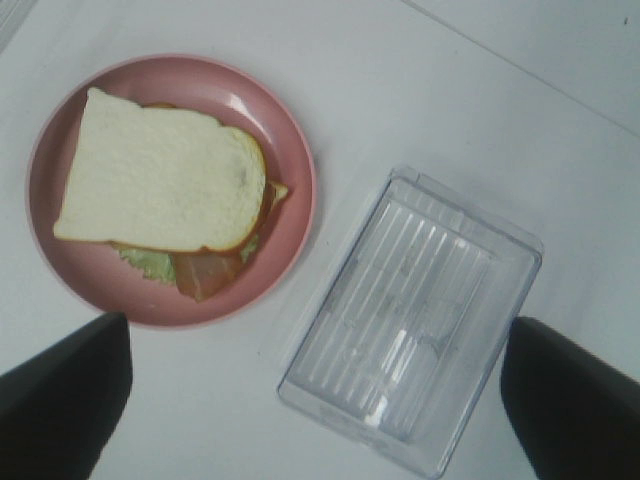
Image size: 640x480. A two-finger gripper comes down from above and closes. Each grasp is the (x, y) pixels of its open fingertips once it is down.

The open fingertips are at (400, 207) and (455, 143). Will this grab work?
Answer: No

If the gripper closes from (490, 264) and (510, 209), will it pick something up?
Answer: Yes

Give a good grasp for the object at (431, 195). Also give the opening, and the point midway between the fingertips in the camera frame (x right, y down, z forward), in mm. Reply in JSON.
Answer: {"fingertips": [[456, 246], [502, 209]], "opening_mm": 50, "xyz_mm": [129, 5, 407]}

